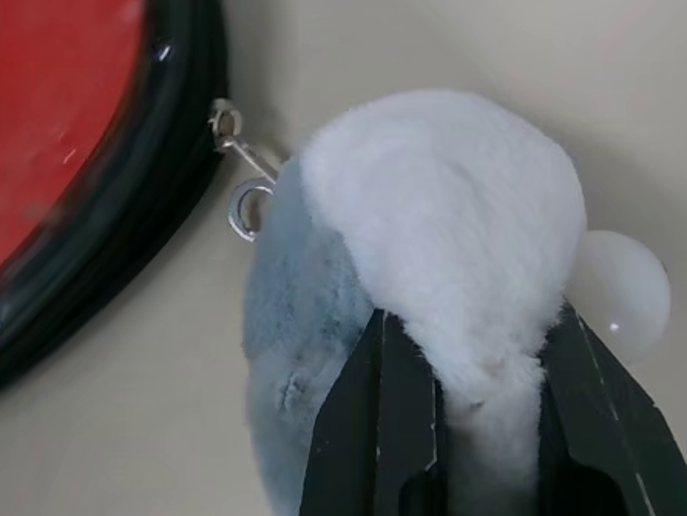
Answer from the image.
pixel (244, 61) observed depth - 160 mm.
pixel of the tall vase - Not found.
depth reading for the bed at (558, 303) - No bed in this image.
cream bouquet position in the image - No cream bouquet in view.
pixel (88, 39) observed depth - 148 mm.
plush charm (x, y) - (420, 251)
